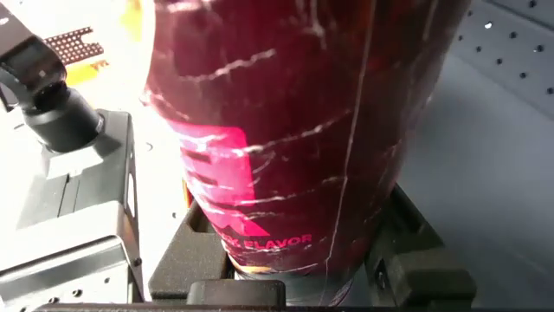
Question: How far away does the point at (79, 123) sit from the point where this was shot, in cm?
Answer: approximately 39.7 centimeters

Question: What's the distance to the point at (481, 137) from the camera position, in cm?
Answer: approximately 23.2 centimeters

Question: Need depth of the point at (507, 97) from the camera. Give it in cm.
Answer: approximately 24.3 centimeters

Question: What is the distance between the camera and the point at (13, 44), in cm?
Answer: approximately 31.9 centimeters

